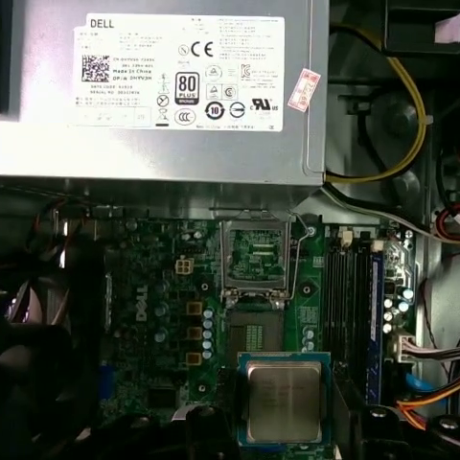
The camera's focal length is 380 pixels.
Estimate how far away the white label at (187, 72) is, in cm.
14.0
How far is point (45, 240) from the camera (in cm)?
22.0
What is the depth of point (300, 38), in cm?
13.8
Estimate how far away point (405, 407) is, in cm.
24.7
